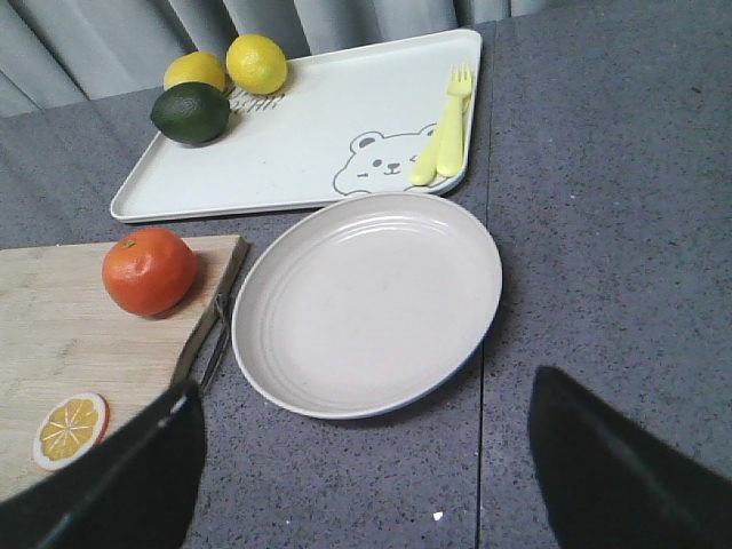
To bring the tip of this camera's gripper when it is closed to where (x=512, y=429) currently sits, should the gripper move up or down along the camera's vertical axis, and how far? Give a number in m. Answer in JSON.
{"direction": "down", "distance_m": 0.065}

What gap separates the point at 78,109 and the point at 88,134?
97 millimetres

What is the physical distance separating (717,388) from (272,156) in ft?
1.440

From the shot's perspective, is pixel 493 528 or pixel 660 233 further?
pixel 660 233

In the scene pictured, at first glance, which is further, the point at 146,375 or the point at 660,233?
the point at 146,375

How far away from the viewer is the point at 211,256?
1.600 ft

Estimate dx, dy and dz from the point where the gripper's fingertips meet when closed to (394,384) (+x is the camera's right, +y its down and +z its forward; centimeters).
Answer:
(1.7, 4.7, 24.5)

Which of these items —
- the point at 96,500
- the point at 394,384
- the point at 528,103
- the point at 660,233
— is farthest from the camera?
the point at 528,103

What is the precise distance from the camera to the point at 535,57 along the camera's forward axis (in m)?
0.571

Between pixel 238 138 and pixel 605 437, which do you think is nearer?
pixel 605 437

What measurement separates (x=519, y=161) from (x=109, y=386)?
370 mm

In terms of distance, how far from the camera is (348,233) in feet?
1.531

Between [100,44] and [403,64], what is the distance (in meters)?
0.429

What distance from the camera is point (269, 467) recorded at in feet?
1.169

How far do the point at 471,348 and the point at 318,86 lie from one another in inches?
16.78

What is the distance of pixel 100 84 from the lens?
32.46 inches

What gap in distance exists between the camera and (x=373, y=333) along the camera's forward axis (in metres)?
0.397

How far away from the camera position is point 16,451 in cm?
40.6

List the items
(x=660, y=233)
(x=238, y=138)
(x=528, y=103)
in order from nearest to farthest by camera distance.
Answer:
(x=660, y=233), (x=528, y=103), (x=238, y=138)

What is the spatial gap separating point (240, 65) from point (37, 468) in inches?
17.61

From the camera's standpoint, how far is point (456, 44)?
0.625 meters

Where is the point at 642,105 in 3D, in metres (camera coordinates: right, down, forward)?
(0.235, -0.131, 0.478)

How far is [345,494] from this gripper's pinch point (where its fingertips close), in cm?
23.7

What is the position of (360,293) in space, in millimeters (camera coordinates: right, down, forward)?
(-1, 24, 425)

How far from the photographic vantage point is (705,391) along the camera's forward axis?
30.8 cm

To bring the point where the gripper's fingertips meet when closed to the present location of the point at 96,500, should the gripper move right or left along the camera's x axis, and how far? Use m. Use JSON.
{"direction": "left", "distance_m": 0.037}

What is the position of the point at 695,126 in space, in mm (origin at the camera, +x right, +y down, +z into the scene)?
(260, -105, 444)
